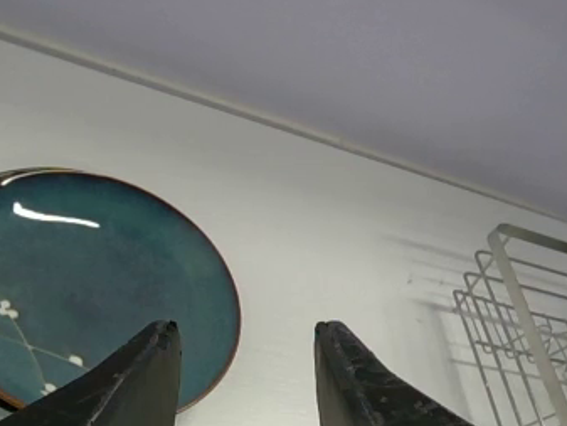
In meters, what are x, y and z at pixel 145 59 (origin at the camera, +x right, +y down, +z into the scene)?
(-0.155, -0.170, 0.748)

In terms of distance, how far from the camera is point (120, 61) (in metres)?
0.746

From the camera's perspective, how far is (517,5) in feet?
2.473

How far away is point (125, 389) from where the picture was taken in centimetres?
9.8

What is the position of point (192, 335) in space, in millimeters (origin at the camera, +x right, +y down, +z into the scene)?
(-65, 89, 468)

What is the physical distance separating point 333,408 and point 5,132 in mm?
536

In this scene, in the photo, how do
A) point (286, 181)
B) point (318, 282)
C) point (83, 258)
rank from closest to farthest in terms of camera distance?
point (83, 258) < point (318, 282) < point (286, 181)

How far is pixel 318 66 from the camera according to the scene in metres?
0.782

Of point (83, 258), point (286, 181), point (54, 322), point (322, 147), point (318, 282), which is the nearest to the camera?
point (54, 322)

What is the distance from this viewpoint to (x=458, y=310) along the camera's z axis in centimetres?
68.3

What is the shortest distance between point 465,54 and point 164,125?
1.203 ft

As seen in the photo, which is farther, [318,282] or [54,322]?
[318,282]

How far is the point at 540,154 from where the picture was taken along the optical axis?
35.99 inches

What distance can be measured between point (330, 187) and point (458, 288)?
17.7cm

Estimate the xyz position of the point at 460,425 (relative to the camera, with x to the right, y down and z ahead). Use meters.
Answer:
(0.023, 0.028, 0.085)

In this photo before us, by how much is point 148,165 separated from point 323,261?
19.1 cm

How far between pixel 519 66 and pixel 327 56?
9.32 inches

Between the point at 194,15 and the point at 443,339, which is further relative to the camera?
the point at 194,15

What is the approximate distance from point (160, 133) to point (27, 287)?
0.258m

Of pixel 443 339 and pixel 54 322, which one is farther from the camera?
pixel 443 339

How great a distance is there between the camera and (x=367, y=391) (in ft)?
0.321

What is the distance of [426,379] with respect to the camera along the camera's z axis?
0.591 metres

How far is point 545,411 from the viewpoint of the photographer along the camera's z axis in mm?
636
